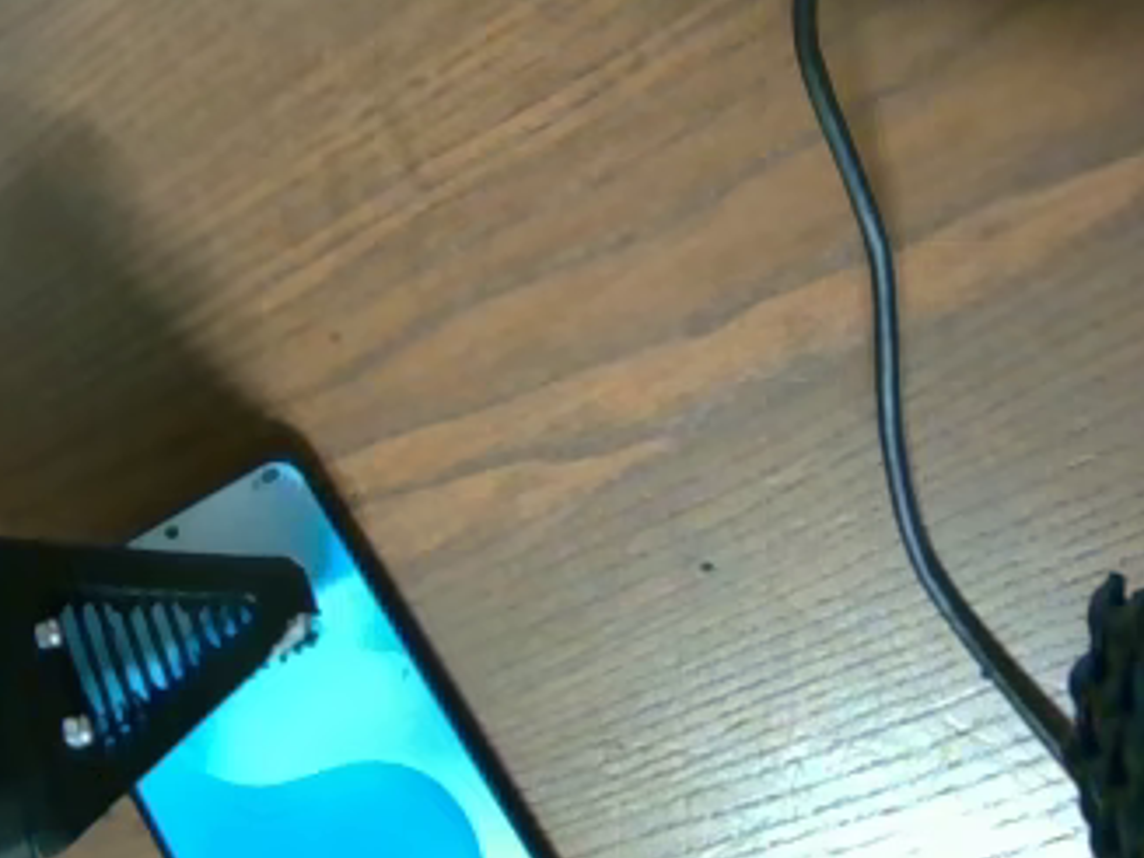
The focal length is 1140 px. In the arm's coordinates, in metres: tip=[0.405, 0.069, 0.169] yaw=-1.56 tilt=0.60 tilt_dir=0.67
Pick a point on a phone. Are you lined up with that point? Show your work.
Phone: pixel (351, 842)
Going straight down, the gripper lands at: (779, 515)
Error right in the image ≈ -0.110 m
Error up in the image ≈ -0.091 m
Image right, in the arm's axes = (cos(yaw), sin(yaw)) = (cos(-1.56), sin(-1.56)) = (0.011, -1.000)
Image up, in the arm's axes = (-sin(yaw), cos(yaw)) = (1.000, 0.011)
Move = error right * image right + error up * image up = -0.110 * (0.011, -1.000) + (-0.091) * (1.000, 0.011) = (-0.092, 0.109) m
Target = tip + move = (0.405, 0.069) + (-0.092, 0.109) = (0.313, 0.178) m
Distance to move = sqrt((-0.092)^2 + 0.109^2) = 0.143 m
Lined up (within 0.02 m)? 0.143 >= 0.02, so no
